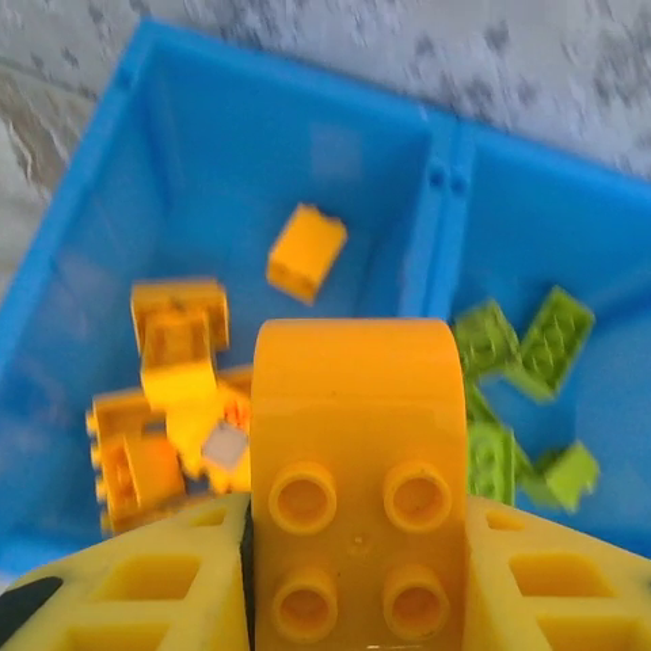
Input: How much jaw opening does the orange lego near 303,257 require?
Output: Something like 1.3 inches.
Input: Please tell me how long the green lego near 562,326 is.
Output: About 2.6 inches.
Input: Roughly how long would you say the orange lego near 303,257 is?
Output: around 1.9 inches
Input: How much jaw opening does the green lego near 562,326 require?
Output: The green lego near 562,326: about 1.4 inches.
Input: Is the green lego near 562,326 nearer to the camera than the blue bin near 212,134, or the other way round?
Output: The blue bin is closer.
